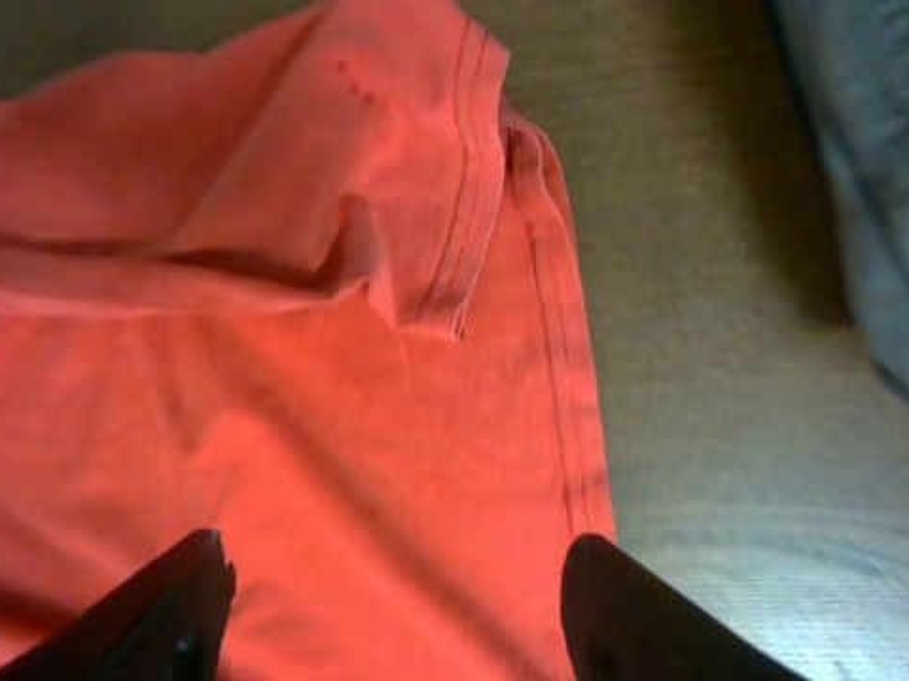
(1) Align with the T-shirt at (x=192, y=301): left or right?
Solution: Pretty sure it's left.
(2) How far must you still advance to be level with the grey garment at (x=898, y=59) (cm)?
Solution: The grey garment at (x=898, y=59) is 8.5 cm ahead.
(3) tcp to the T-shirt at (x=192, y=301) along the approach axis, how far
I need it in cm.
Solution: Close to 15.5 cm.
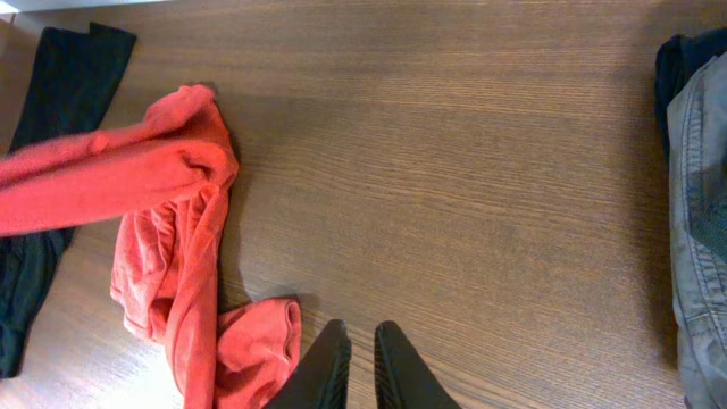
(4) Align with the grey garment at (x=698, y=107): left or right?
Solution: Pretty sure it's right.
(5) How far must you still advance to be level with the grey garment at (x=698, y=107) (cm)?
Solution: The grey garment at (x=698, y=107) is 17.3 cm ahead.
